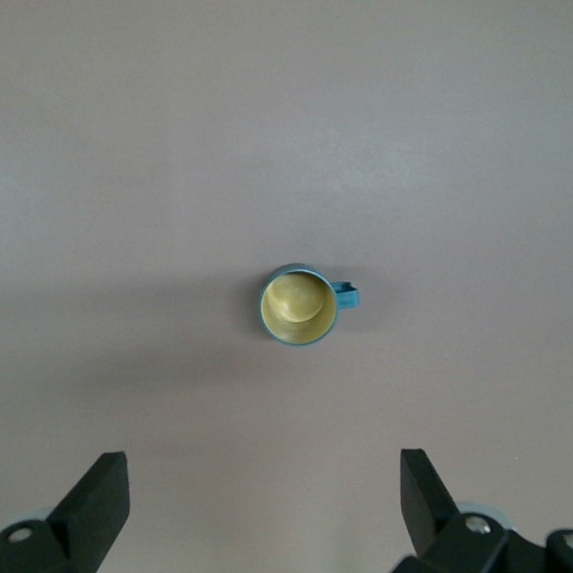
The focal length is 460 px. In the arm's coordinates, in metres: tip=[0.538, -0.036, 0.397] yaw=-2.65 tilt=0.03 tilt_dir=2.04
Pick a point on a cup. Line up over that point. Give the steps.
Cup: at (301, 303)
Where the gripper would land: (283, 290)
Offset right in the picture ≈ 0.022 m
Offset up in the picture ≈ -0.016 m
Picture right, in the arm's axes = (cos(yaw), sin(yaw)) = (cos(-2.65), sin(-2.65)) = (-0.882, -0.472)
Picture up, in the arm's axes = (-sin(yaw), cos(yaw)) = (0.472, -0.882)
Move = offset right × picture right + offset up × picture up = 0.022 × (-0.882, -0.472) + (-0.016) × (0.472, -0.882) = (-0.027, 0.004) m
Target = tip + move = (0.538, -0.036) + (-0.027, 0.004) = (0.511, -0.032) m
Distance to move = √((-0.027)² + 0.004²) = 0.027 m
Lined up before the move (within 0.02 m)? 0.027 ≥ 0.02, so no
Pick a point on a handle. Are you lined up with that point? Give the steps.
Handle: at (346, 293)
Where the gripper would land: (283, 290)
Offset right in the picture ≈ 0.069 m
Offset up in the picture ≈ 0.004 m
Picture right, in the arm's axes = (cos(yaw), sin(yaw)) = (cos(-2.65), sin(-2.65)) = (-0.882, -0.472)
Picture up, in the arm's axes = (-sin(yaw), cos(yaw)) = (0.472, -0.882)
Move = offset right × picture right + offset up × picture up = 0.069 × (-0.882, -0.472) + 0.004 × (0.472, -0.882) = (-0.059, -0.036) m
Target = tip + move = (0.538, -0.036) + (-0.059, -0.036) = (0.479, -0.072) m
Distance to move = √((-0.059)² + (-0.036)²) = 0.069 m
Lined up (within 0.02 m)? 0.069 ≥ 0.02, so no
